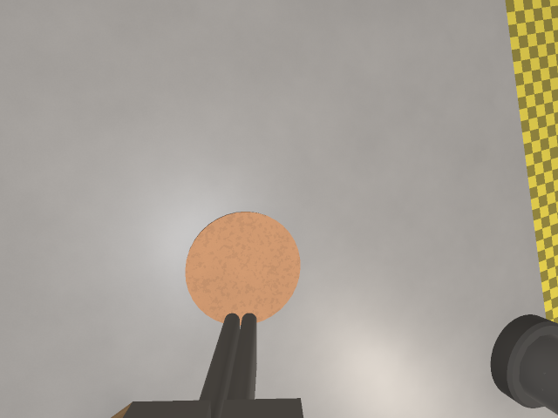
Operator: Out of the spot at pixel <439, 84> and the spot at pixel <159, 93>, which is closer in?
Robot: the spot at pixel <159, 93>
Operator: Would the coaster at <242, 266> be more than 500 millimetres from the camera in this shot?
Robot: no
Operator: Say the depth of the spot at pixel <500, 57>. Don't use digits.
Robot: two hundred eighty-one millimetres
